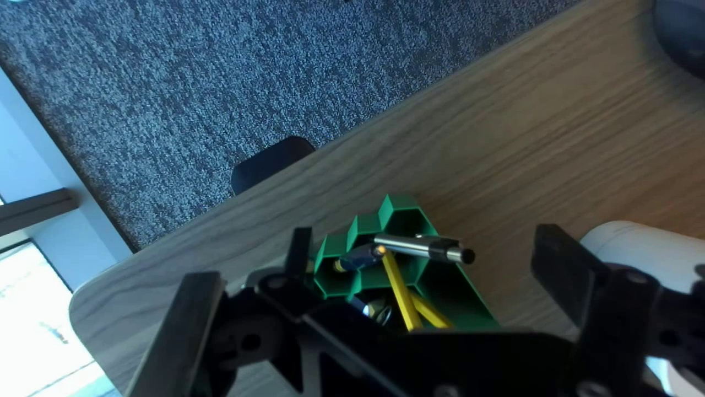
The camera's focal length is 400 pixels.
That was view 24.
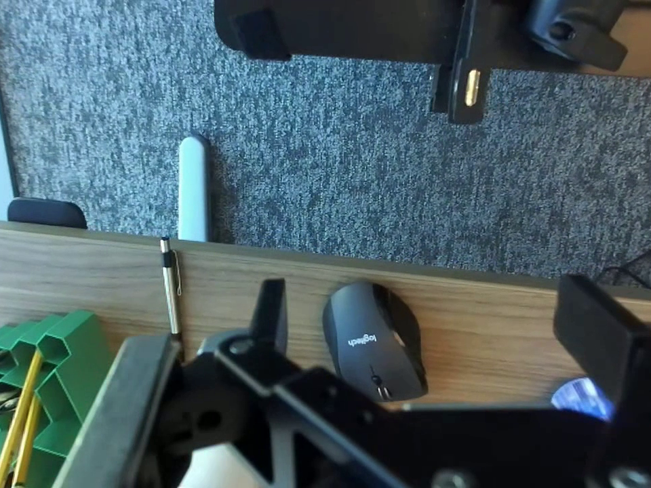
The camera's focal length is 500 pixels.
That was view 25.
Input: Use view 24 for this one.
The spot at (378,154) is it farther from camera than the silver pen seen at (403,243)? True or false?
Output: True.
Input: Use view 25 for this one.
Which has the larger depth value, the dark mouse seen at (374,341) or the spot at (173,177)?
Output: The spot at (173,177).
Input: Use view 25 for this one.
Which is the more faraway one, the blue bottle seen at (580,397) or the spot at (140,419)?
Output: The blue bottle seen at (580,397).
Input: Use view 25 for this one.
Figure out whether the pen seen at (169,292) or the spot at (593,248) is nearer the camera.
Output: The pen seen at (169,292).
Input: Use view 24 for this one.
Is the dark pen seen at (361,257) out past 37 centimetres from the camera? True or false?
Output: False.
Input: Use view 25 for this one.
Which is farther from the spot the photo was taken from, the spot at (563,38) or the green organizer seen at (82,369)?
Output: The green organizer seen at (82,369).
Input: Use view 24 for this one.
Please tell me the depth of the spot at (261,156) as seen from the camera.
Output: 29.5 centimetres.
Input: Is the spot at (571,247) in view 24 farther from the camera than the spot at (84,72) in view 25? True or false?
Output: False.
